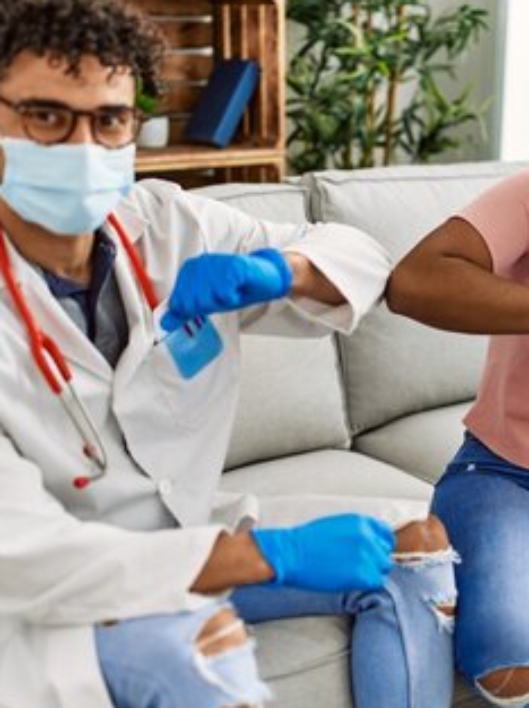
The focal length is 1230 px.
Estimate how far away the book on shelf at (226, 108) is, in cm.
292.4
